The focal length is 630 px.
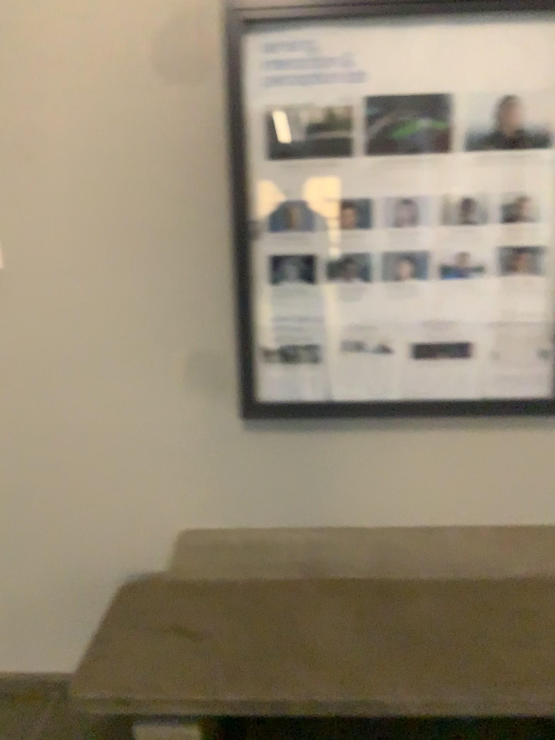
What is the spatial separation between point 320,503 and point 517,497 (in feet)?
1.99

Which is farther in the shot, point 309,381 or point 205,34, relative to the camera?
point 309,381

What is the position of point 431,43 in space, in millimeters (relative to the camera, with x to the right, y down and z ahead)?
(398, -822, 1622)

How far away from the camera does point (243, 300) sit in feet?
6.06

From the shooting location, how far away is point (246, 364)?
188 cm

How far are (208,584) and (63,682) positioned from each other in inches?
27.3

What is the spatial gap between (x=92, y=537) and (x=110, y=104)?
4.37ft

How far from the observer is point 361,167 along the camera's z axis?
1.74 metres

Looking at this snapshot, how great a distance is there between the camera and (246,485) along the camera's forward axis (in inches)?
78.3

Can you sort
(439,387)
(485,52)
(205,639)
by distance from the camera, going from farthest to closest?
(439,387), (205,639), (485,52)

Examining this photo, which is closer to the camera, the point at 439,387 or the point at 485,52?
the point at 485,52

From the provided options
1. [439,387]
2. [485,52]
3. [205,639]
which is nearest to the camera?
[485,52]

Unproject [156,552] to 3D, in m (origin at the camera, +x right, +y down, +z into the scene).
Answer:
(-0.39, 0.62, 2.05)

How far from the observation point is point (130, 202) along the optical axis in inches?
70.5

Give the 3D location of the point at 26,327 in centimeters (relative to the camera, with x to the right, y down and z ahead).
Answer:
(-75, -11, 188)

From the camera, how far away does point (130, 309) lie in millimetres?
1862

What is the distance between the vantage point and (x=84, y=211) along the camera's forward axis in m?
1.80

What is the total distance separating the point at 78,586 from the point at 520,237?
1.76 metres

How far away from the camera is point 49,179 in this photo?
1.78 meters

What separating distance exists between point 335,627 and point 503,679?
0.44 m

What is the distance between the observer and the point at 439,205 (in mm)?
1766

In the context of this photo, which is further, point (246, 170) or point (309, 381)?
point (309, 381)

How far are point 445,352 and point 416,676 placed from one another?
858 millimetres
